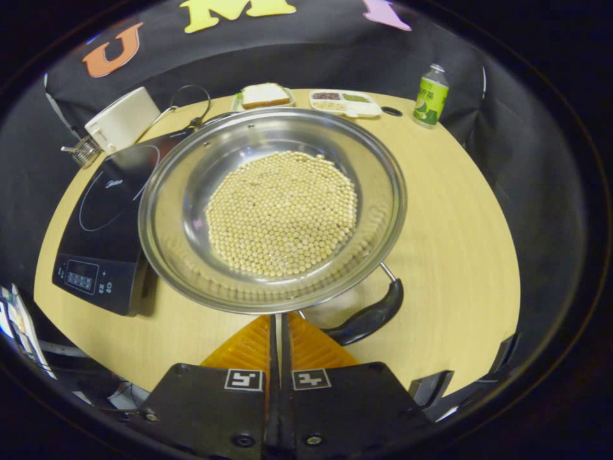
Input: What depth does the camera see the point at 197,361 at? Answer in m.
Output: 0.15 m
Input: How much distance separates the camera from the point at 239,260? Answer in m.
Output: 0.17 m
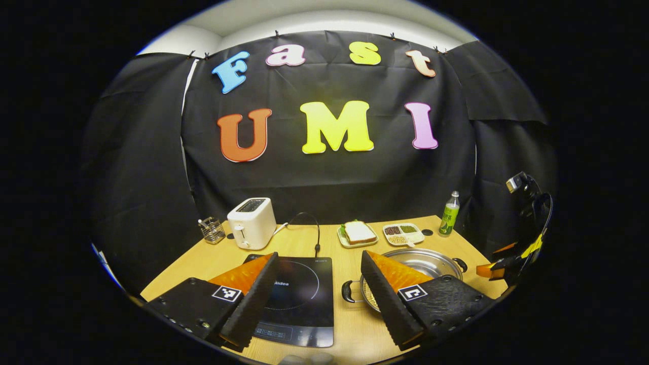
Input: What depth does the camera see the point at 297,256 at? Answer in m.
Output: 0.50 m
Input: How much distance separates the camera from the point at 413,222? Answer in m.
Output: 0.63 m
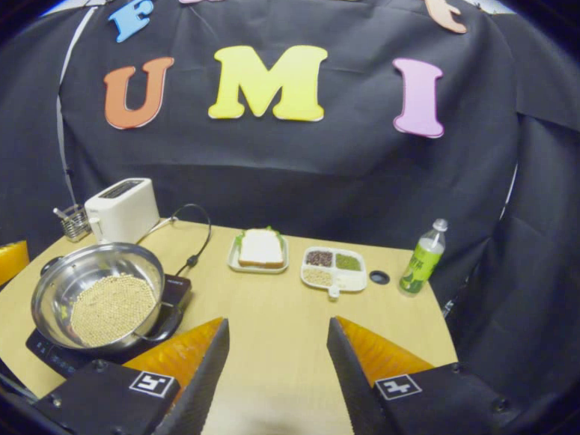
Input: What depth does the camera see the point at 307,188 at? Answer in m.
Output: 0.77 m
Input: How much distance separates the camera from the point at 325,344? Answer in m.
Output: 0.38 m
